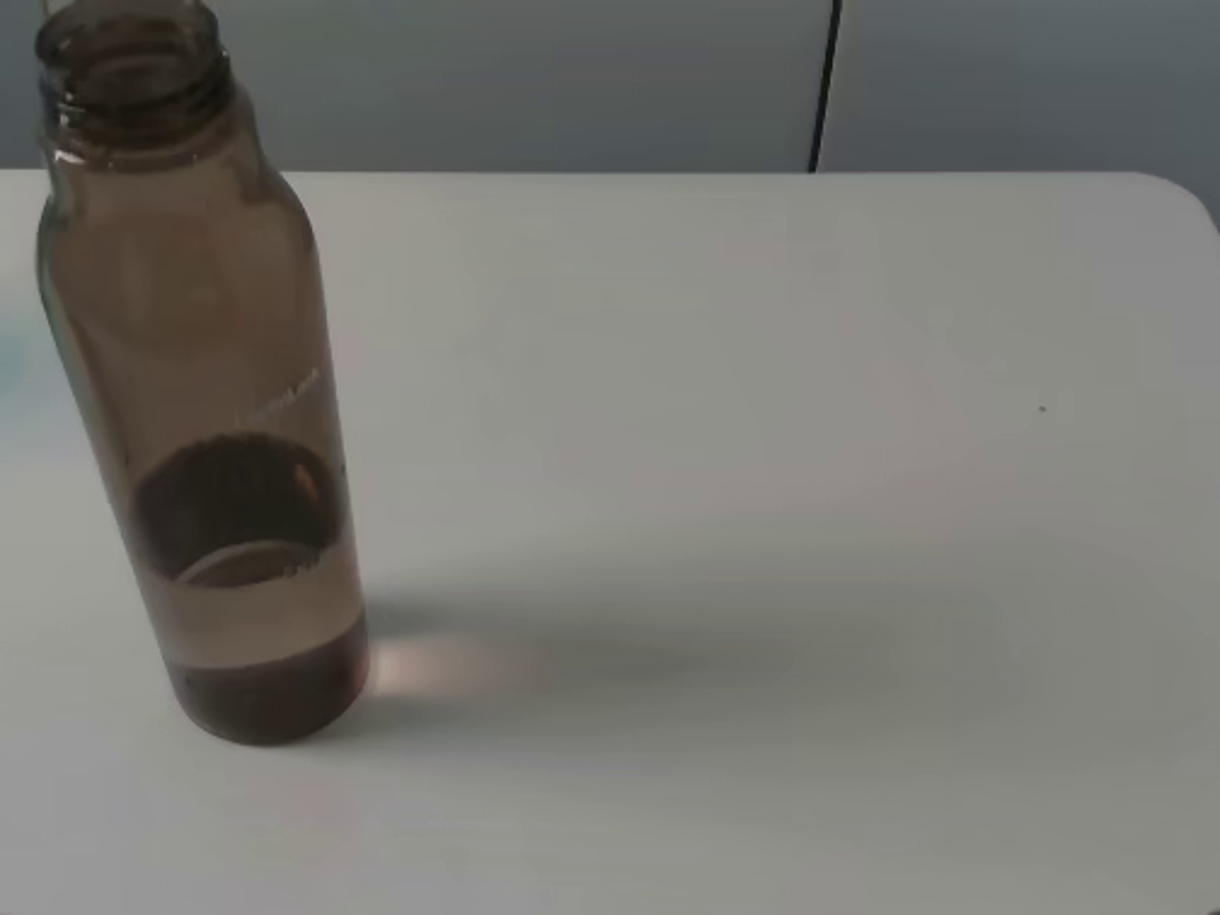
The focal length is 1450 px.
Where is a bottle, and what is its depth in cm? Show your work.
Position in the image: (180, 284)
Opposite edges: (73, 386), (327, 352)
Apparent size = √((327 - 73)² + (386 - 352)²) = 256 px
Physical size ≈ 6.2 cm
Depth = focal length × physical size / apparent size = 1450 × 6.2 / 256 = 35.1 cm
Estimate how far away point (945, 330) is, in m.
0.589
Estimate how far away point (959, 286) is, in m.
0.608
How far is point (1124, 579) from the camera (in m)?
0.501
